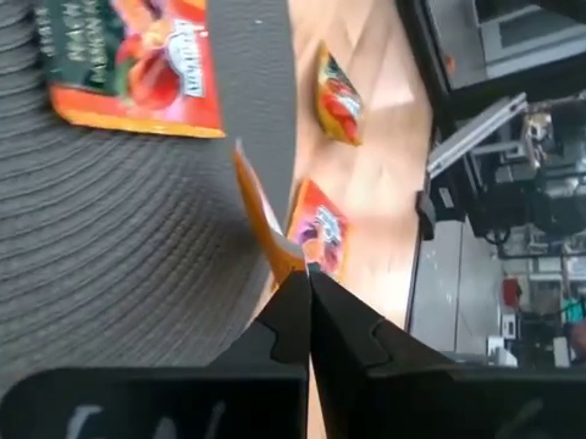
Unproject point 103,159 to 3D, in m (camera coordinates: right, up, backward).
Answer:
(-0.064, 0.020, -0.129)

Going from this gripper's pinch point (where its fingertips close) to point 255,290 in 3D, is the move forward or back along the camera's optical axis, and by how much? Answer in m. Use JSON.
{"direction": "forward", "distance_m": 0.080}

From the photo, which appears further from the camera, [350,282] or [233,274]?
[350,282]

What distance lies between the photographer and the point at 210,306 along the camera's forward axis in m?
0.164

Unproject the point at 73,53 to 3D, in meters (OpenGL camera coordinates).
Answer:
(-0.069, 0.053, -0.121)

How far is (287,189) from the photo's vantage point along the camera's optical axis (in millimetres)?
224

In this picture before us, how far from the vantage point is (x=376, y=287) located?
0.321 meters

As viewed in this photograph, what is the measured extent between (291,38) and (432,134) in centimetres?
34.5

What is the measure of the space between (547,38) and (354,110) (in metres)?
5.846

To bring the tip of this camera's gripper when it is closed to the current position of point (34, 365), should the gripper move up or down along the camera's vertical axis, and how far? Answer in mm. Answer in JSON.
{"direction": "down", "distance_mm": 20}

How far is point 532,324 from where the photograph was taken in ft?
14.788

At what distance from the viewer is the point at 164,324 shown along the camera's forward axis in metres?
0.143

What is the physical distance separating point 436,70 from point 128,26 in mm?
460

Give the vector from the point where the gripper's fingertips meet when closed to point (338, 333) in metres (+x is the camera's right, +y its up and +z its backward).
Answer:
(0.004, 0.000, 0.039)

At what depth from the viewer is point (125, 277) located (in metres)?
0.131

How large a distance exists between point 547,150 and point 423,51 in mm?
4641

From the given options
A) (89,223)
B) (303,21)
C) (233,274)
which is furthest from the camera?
(303,21)

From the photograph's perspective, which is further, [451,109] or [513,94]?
[451,109]

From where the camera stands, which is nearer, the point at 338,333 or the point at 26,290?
the point at 338,333

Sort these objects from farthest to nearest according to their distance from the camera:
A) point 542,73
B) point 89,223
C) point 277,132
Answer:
point 542,73 → point 277,132 → point 89,223

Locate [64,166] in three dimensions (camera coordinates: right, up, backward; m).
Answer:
(-0.071, 0.016, -0.118)

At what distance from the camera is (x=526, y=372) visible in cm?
3.7

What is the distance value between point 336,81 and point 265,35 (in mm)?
75

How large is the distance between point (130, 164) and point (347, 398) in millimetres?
110

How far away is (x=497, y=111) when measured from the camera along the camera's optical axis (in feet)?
1.646

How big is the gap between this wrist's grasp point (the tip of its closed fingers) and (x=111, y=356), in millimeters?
69

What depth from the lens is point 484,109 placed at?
52.1 centimetres
